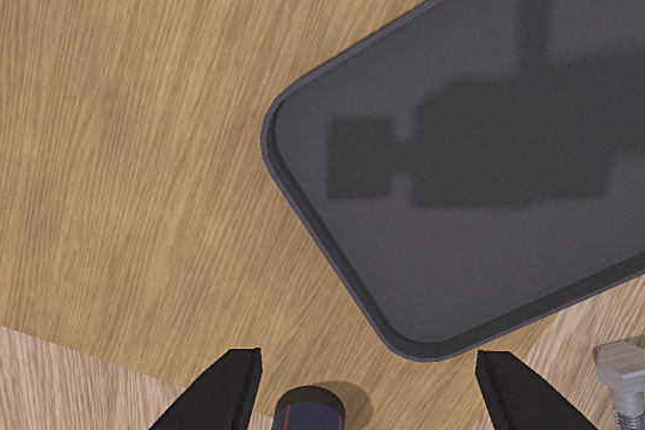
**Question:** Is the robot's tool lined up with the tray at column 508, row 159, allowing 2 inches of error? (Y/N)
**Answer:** N

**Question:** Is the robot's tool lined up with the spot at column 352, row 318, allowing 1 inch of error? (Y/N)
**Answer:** N

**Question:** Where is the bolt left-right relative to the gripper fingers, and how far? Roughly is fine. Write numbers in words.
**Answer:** right: seven inches

